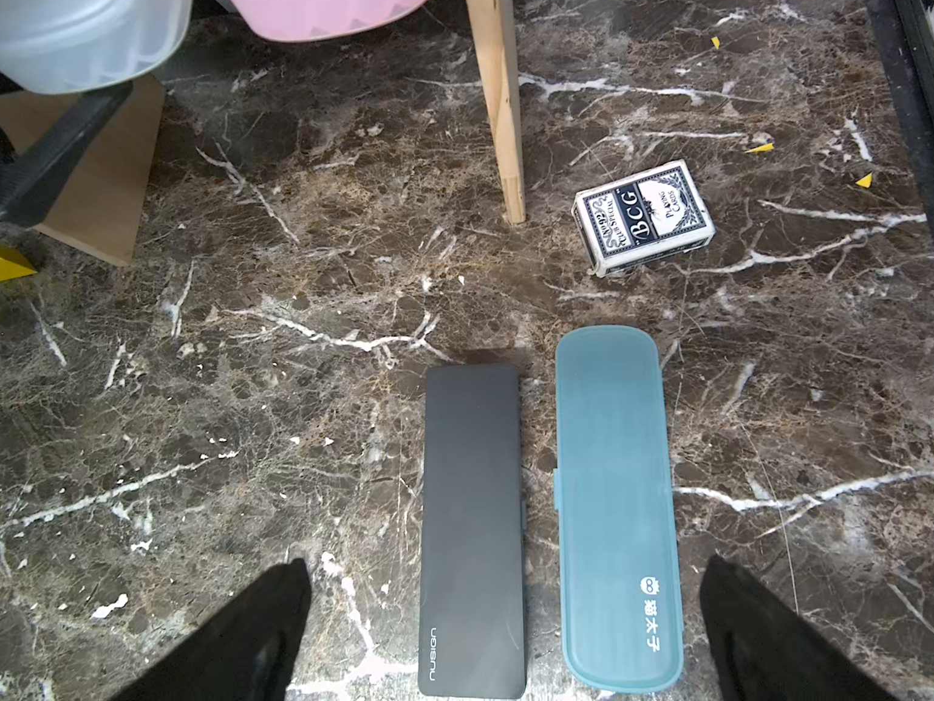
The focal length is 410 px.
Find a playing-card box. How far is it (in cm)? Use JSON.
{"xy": [645, 218], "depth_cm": 31.8}
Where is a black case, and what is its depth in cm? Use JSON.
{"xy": [471, 528], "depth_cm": 27.5}
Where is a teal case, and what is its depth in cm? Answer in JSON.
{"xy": [613, 507], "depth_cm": 27.4}
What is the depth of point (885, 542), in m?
0.262
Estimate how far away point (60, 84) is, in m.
0.144
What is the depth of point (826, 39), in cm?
35.9
